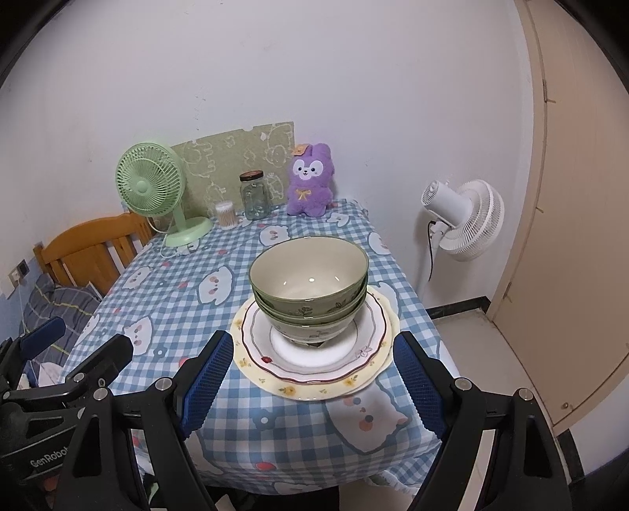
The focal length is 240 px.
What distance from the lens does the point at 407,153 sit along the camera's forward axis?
2.349 ft

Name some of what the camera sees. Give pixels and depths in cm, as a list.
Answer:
- stacked plates [314, 377]: 22.8 cm

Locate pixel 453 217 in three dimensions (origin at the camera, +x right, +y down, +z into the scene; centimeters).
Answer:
(43.7, -16.3, 65.1)

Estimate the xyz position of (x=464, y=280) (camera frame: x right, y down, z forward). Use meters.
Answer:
(0.792, 0.055, 1.094)

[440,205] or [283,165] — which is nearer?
[440,205]

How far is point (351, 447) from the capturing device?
0.667ft

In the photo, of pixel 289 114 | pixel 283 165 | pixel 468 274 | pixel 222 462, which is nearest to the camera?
pixel 222 462

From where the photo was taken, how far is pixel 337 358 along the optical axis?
272mm

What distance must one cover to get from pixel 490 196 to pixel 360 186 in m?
0.434

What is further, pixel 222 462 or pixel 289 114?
pixel 289 114

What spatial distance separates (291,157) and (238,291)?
48.3 cm

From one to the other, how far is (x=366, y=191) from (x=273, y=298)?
2.239 ft

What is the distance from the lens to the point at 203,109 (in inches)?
22.58

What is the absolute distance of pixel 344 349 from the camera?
11.12 inches

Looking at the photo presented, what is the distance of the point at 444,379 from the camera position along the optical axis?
7.5 centimetres

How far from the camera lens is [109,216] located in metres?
0.696

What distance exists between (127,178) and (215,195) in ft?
1.066

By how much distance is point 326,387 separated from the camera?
0.736 ft
